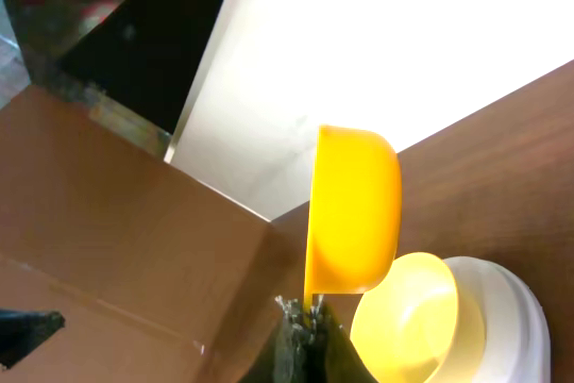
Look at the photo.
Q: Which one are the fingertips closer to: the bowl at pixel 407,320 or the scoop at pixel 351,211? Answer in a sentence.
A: Of the two candidates, the bowl at pixel 407,320 and the scoop at pixel 351,211, the one nearest the TCP is the scoop.
